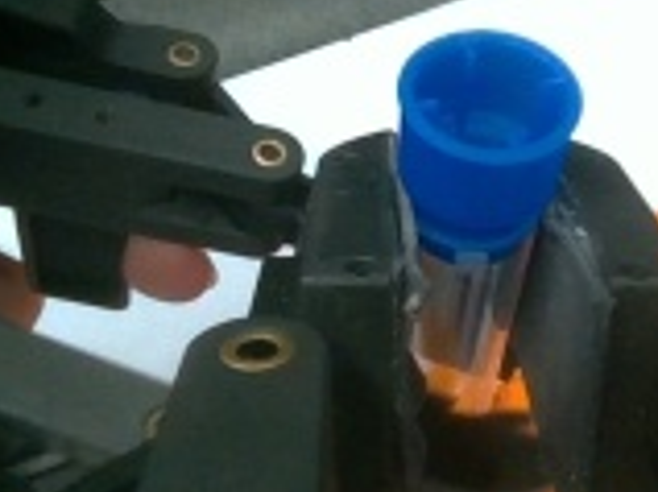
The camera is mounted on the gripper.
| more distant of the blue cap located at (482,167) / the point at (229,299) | the point at (229,299) |
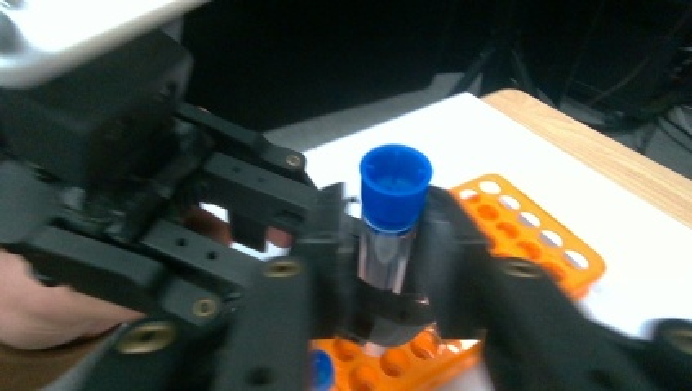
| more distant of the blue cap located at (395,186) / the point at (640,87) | the point at (640,87) |
